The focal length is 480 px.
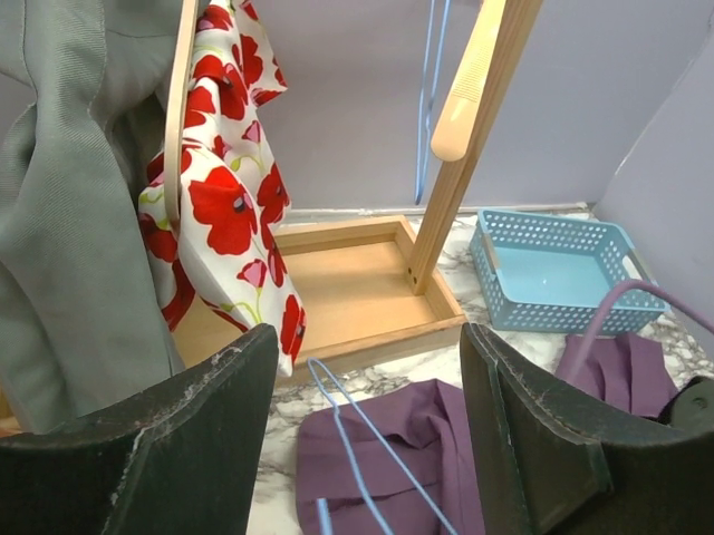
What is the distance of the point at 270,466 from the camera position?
55.8 cm

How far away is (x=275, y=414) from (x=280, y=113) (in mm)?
424

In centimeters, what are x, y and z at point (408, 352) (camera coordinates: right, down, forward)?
(7.5, 12.2, 68.7)

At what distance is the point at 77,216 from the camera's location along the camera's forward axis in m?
0.24

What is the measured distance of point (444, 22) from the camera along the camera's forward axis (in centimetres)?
66.9

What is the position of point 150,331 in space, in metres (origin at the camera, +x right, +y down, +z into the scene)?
(-0.110, 0.034, 0.266)

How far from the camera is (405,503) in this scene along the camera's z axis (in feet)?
1.76

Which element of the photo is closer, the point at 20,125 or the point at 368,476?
the point at 20,125

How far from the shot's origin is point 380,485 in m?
0.54

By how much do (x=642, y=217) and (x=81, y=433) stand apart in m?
1.10

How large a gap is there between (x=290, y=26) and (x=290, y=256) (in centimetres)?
33.0

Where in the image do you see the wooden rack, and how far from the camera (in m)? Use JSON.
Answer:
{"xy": [364, 279], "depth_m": 0.772}

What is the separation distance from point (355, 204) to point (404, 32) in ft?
1.05

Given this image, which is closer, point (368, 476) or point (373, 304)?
point (368, 476)

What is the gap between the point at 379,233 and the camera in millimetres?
822

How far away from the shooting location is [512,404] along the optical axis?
0.09 m

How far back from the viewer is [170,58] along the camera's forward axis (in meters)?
0.38

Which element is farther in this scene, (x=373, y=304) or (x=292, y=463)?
(x=373, y=304)
